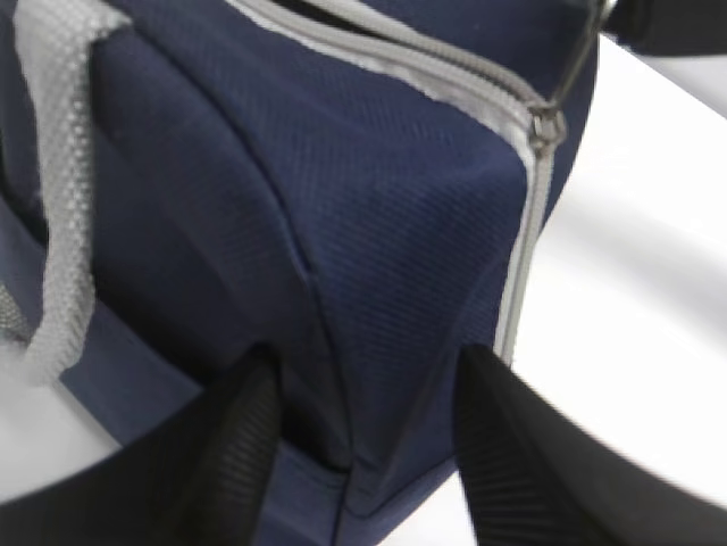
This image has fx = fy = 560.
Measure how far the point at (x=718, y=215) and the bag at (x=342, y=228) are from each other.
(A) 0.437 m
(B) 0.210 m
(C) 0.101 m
A
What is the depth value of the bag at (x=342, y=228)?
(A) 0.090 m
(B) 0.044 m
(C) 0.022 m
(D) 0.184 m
A
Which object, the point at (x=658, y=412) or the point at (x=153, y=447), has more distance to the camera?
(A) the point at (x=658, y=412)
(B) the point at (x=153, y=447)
A
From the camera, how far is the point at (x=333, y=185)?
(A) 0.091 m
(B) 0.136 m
A
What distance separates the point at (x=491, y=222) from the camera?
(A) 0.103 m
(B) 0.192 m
A
